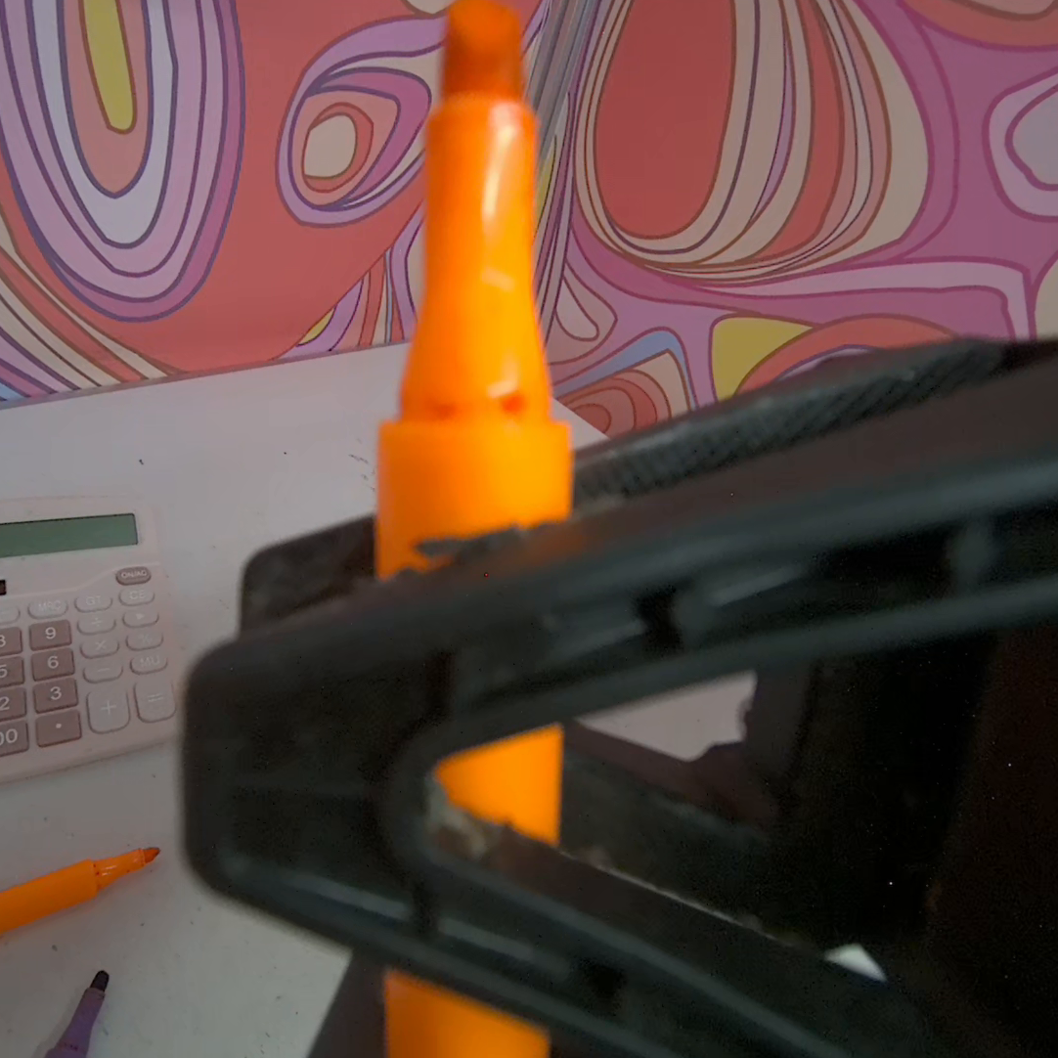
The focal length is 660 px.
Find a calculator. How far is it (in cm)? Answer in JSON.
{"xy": [42, 670], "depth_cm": 32.9}
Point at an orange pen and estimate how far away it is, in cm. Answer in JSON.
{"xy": [472, 446], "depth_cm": 5.1}
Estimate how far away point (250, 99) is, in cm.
53.9
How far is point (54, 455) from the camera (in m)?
0.472
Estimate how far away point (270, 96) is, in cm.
54.9
